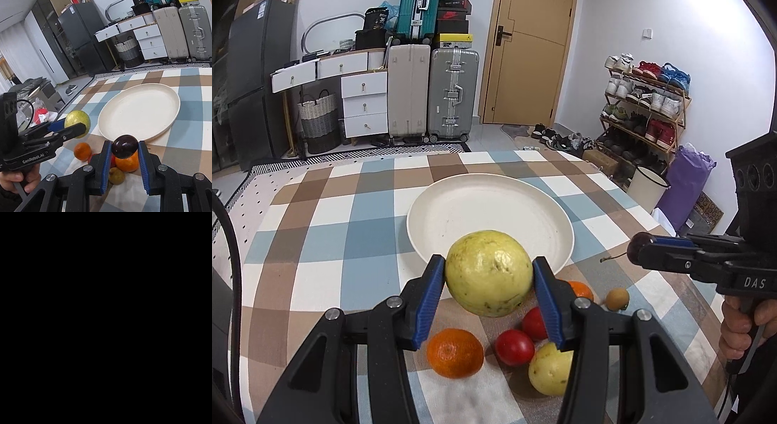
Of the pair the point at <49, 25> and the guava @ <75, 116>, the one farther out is the point at <49, 25>.
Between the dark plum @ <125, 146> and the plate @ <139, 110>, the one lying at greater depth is the plate.
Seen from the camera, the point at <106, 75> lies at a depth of 2163 mm.
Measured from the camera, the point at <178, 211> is 33 mm away.
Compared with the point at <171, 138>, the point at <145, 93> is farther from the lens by 136 mm.
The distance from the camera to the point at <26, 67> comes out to 2874 mm.
